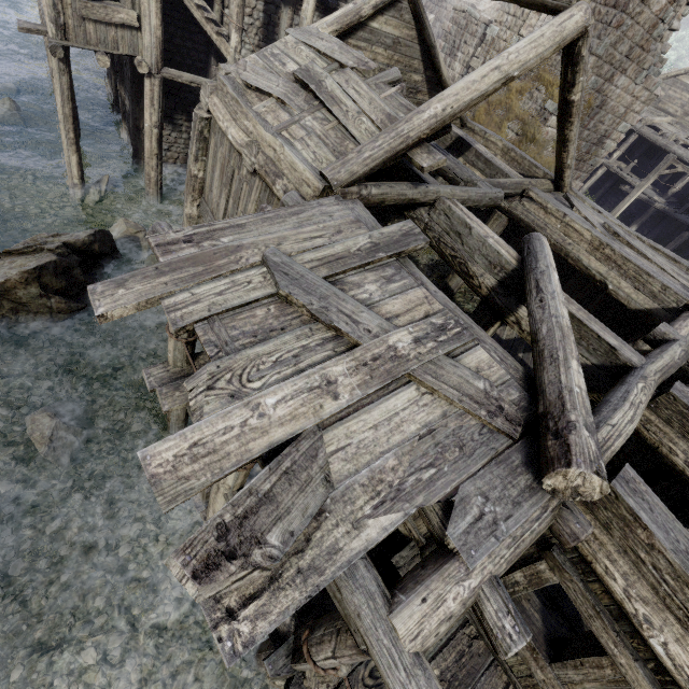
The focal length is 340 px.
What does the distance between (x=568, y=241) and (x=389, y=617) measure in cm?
915

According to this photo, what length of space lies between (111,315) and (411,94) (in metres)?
11.0

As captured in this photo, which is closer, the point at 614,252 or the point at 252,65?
the point at 252,65

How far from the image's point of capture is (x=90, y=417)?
24.9 feet

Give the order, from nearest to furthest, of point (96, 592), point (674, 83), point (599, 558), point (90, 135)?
1. point (599, 558)
2. point (96, 592)
3. point (90, 135)
4. point (674, 83)

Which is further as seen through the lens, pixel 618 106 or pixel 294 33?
pixel 618 106

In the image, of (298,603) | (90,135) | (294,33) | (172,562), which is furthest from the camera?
(90,135)

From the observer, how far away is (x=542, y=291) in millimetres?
4578

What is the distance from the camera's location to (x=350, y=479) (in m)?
2.75

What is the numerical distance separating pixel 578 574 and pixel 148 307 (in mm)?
5315

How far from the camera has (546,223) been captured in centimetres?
877

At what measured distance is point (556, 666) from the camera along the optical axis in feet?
13.1

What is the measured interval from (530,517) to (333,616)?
2.11m

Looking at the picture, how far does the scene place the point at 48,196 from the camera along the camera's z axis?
1176cm

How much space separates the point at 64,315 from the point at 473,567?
32.6 feet

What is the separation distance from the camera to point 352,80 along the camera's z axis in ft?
20.7

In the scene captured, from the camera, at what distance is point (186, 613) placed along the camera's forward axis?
592 cm

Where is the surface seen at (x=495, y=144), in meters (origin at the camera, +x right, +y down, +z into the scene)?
(5.10, -6.73, 11.62)

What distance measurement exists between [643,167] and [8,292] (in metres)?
33.5

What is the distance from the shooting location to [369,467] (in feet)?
9.29

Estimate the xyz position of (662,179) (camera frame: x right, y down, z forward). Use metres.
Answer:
(20.79, -10.80, 22.52)

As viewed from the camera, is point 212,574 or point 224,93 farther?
point 224,93

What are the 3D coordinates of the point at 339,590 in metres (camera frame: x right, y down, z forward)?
(-0.04, 1.78, 2.49)
